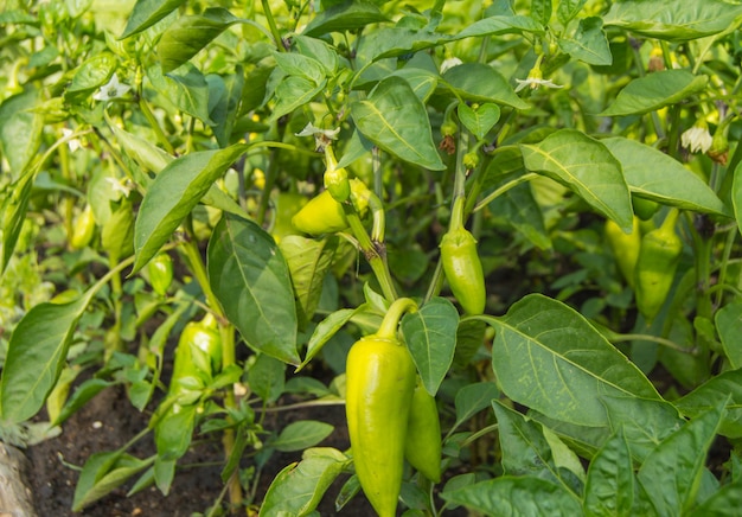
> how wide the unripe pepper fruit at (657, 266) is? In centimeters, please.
2.8 cm
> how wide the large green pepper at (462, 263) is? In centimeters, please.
2.3 cm
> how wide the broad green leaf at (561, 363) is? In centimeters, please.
6.0 cm
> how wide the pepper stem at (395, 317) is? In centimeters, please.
0.9 cm
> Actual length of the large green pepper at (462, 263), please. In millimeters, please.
Somewhere around 70 mm.
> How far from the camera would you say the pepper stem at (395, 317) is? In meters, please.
Somewhere near 0.769 m.
